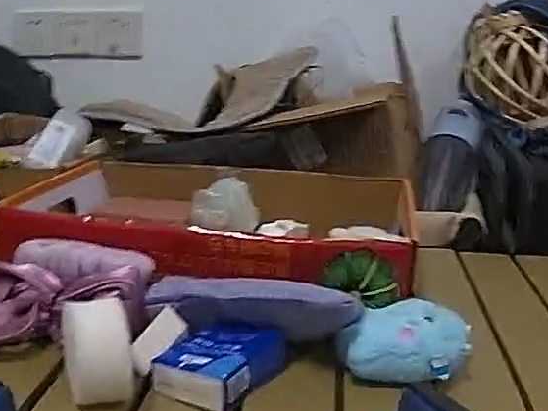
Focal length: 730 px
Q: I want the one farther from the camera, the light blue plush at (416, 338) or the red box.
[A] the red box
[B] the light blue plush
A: A
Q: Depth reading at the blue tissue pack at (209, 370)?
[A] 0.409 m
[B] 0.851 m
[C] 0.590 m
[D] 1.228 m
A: A
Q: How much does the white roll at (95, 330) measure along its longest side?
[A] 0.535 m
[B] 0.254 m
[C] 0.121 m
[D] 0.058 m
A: D
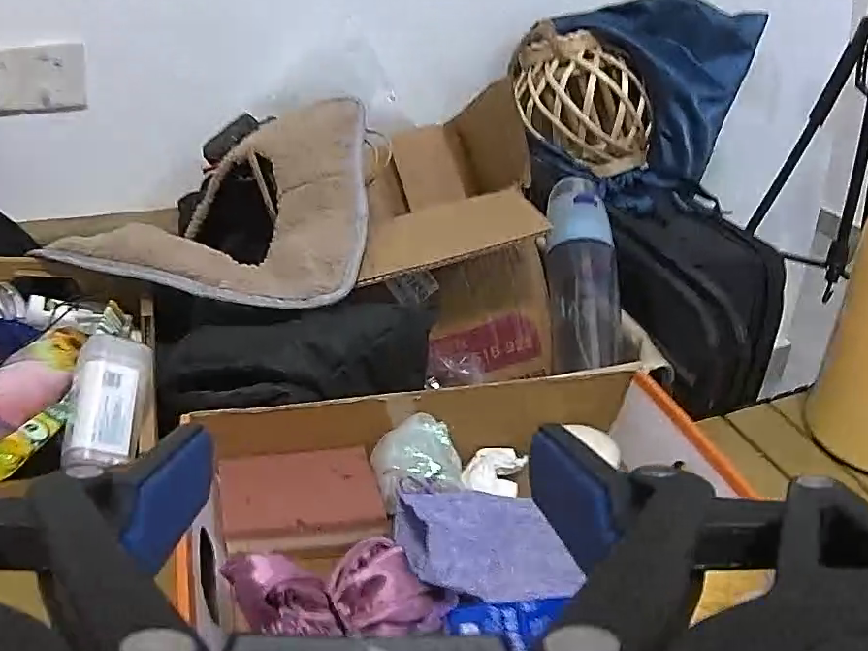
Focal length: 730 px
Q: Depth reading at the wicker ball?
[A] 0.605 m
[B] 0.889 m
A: B
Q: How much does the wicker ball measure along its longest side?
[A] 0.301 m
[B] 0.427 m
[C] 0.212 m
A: C
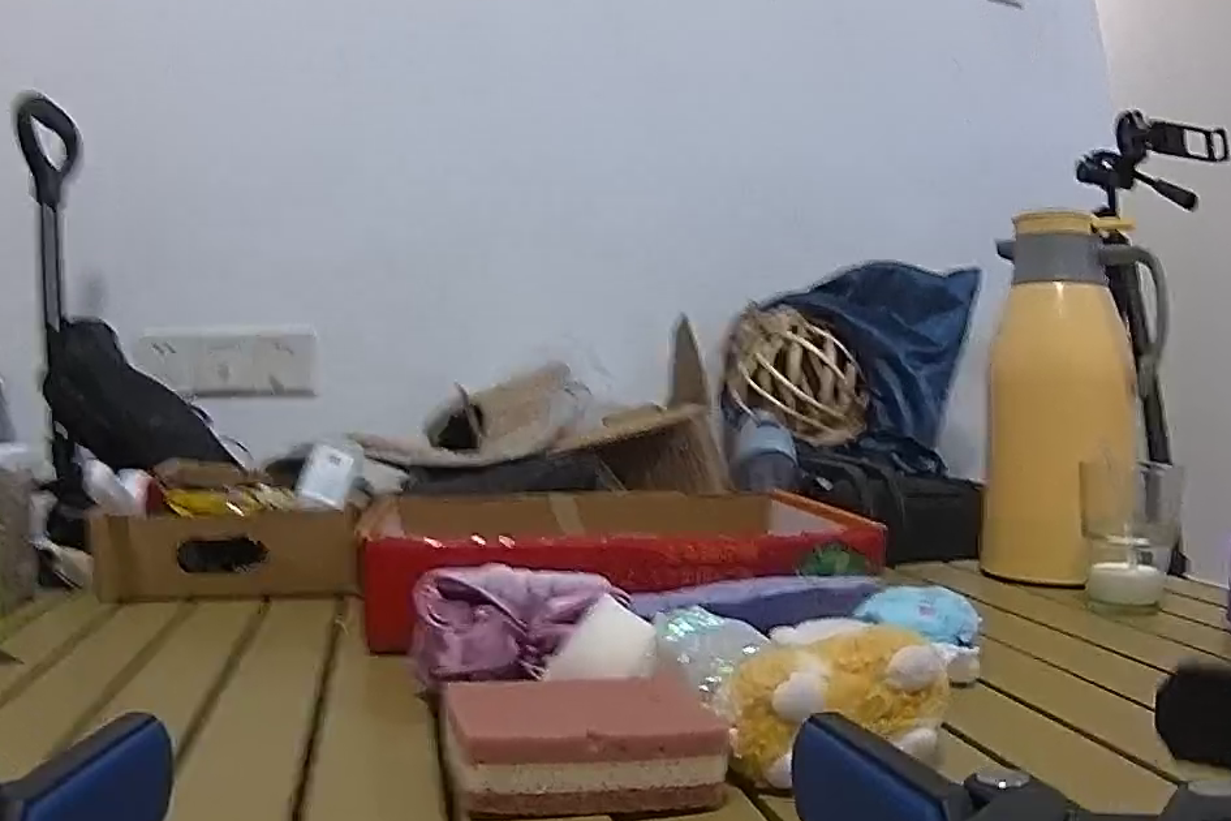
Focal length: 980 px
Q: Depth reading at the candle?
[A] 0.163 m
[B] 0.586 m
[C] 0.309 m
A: B
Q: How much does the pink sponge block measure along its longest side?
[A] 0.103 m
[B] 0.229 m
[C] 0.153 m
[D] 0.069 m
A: A
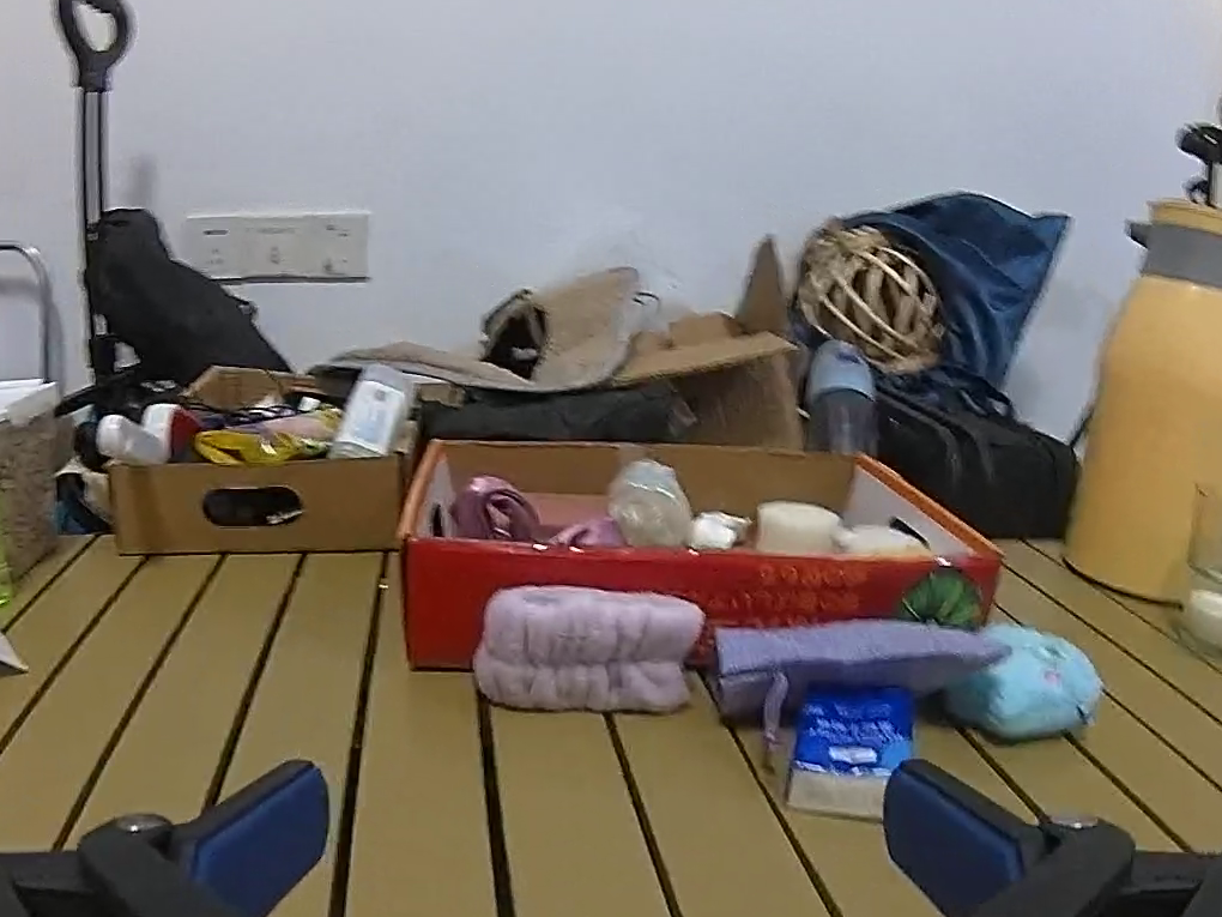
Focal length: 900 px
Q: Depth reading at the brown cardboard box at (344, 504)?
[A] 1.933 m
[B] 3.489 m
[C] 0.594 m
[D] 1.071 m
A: C
